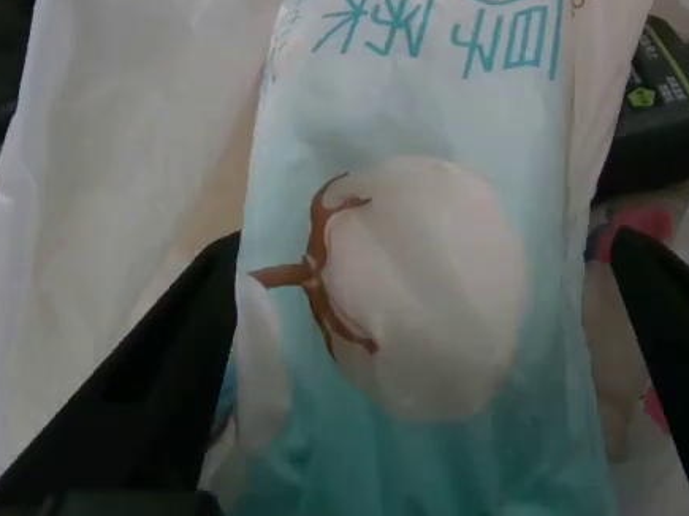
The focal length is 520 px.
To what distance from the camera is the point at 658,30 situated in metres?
0.180

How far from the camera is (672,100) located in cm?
16.8

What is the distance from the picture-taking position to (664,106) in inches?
6.59

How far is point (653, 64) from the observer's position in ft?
0.574
